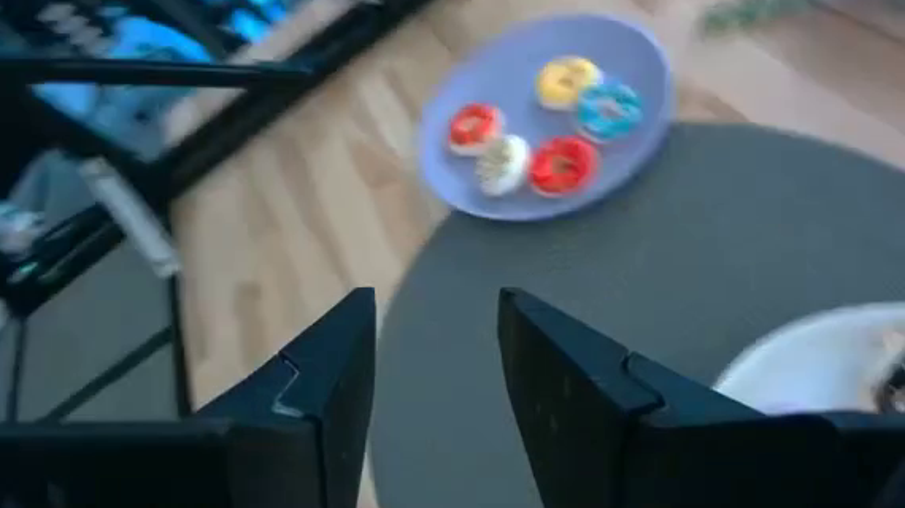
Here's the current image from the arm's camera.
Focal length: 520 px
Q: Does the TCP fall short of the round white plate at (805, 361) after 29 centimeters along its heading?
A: No.
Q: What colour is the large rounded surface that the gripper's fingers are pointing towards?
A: It is dark grey.
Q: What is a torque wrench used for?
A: It is used to tighten a bolt or nut to a specific torque.
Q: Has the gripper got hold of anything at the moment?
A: No, there is nothing between its fingers.
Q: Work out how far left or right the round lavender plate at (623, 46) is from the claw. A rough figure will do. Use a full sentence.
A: For the fingers to line up with the round lavender plate at (623, 46), the hand should shift 16 centimeters right.
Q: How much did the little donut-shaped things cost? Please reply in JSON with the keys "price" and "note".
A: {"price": null, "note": "The price can't be told from the photo."}
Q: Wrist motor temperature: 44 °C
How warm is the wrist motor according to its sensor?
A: 44 °C
